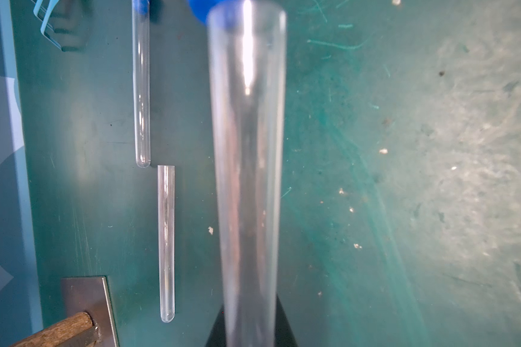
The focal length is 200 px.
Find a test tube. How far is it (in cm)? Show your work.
Pixel: (165, 170)
Edges: (165, 165), (166, 322)
Size in pixels = sqrt((166 - 165)^2 + (322 - 165)^2) = 157 px
Real size: about 14.9 cm
Depth = focal length * real size / size in pixels = 200 * 14.9 / 157 = 19.0 cm
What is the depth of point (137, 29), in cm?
19.9
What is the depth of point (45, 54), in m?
0.299
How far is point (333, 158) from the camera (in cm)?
12.8
